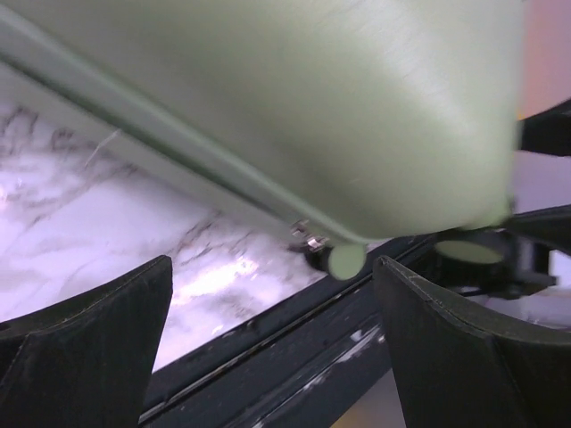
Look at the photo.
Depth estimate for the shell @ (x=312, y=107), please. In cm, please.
It's roughly 14.9 centimeters from the lens.
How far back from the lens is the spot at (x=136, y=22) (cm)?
Close to 12.8 centimeters.
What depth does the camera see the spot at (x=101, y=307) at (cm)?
It's roughly 9.1 centimeters from the lens.
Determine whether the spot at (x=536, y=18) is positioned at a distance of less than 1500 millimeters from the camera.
yes
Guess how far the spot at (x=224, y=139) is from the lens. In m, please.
Estimated at 0.182 meters.
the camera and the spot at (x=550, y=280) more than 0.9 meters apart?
no
